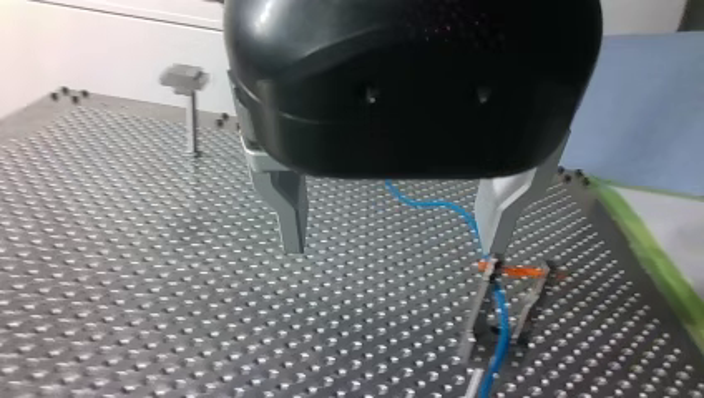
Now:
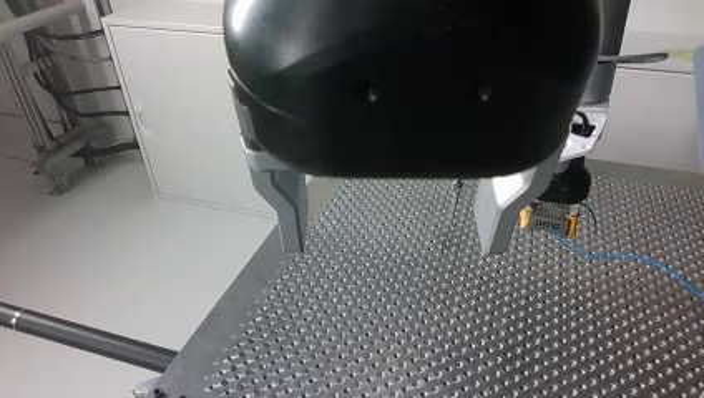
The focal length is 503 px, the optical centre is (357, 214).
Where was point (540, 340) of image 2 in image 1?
[253, 348]
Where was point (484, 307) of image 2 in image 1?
[177, 305]
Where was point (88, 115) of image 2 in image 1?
out of view
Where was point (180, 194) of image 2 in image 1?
out of view
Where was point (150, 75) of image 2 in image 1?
out of view
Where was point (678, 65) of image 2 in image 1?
hidden
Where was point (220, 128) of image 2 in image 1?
out of view
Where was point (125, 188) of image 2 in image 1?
out of view
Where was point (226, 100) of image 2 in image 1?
out of view
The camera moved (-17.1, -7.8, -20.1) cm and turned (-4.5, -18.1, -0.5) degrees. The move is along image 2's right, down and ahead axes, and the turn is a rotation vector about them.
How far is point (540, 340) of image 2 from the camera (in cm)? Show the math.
Match in image 1: (253, 348)
Lens distortion: small
With the camera's turn undone = (253, 348) rotated by (4.5, 18.1, 0.5) degrees = (413, 304)
Shift in x = 413 − 540 = -127 px
Pixels from centre = 413 − 357 = 56 px
Depth = (focal length × move right − pixels from centre × move ahead) / shift = (503 × (-17.1) − 56 × (-20.1)) / (-127) = (-8601.3 − (-1125.6)) / (-127) = -7475.7 / (-127) = 58.9 cm
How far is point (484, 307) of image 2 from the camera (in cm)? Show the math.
Match in image 1: (177, 305)
Lens distortion: small
With the camera's turn undone = (177, 305) rotated by (4.5, 18.1, 0.5) degrees = (344, 260)
Shift in x = 344 − 484 = -140 px
Pixels from centre = 344 − 357 = -13 px
Depth = (focal length × move right − pixels from centre × move ahead) / shift = (503 × (-17.1) − (-13) × (-20.1)) / (-140) = (-8601.3 − 261.3) / (-140) = -8862.6 / (-140) = 63.3 cm
